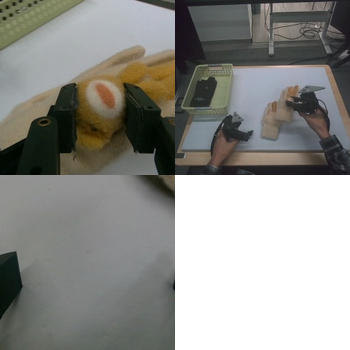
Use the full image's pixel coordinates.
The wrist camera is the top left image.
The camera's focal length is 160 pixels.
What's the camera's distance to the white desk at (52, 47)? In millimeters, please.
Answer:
315
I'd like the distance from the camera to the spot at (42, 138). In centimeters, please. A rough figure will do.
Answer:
6
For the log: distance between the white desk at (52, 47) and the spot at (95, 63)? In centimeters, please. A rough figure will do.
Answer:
10
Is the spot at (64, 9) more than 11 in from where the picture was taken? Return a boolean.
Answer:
true
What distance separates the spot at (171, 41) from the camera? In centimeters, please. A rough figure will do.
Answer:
29
